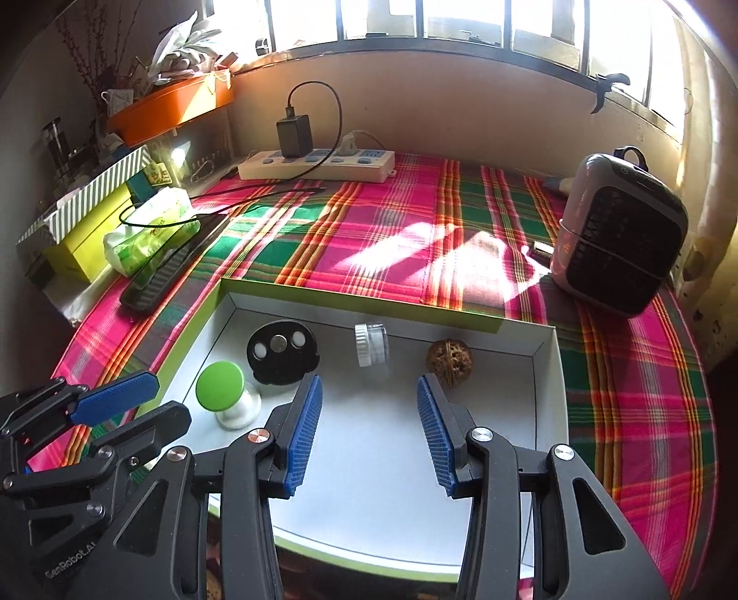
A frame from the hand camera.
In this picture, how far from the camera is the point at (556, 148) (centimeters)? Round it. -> 34 cm
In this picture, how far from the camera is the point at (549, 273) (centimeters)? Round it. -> 23 cm
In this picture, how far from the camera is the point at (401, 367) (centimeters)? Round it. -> 18 cm
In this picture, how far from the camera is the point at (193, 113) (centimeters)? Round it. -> 33 cm
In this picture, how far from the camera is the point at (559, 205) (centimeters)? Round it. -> 33 cm
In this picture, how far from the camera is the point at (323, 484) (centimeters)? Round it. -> 14 cm
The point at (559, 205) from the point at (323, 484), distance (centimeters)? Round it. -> 45 cm
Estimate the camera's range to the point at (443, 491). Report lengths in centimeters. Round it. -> 13 cm
